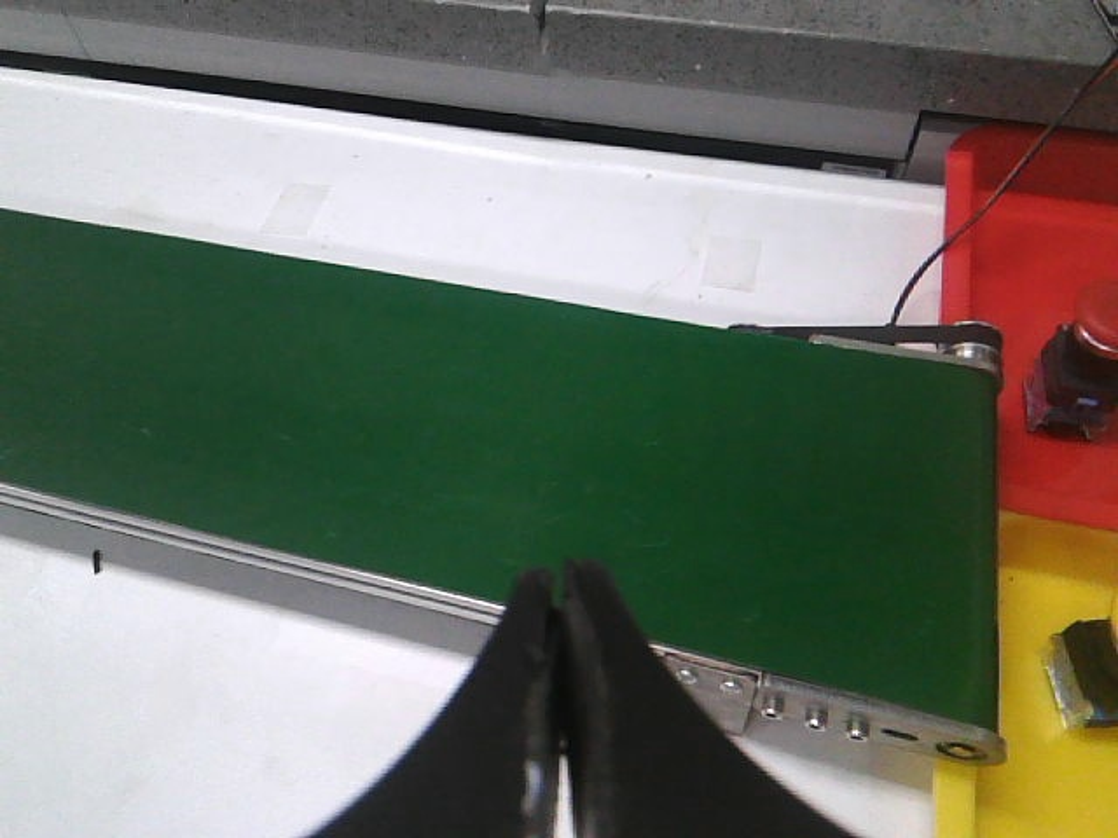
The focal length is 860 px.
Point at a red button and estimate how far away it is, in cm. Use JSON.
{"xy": [1096, 304], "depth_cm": 36.1}
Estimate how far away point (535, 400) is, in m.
0.367
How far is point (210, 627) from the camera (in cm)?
39.6
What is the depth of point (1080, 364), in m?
0.378
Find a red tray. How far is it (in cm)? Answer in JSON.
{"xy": [1045, 243], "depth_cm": 48.1}
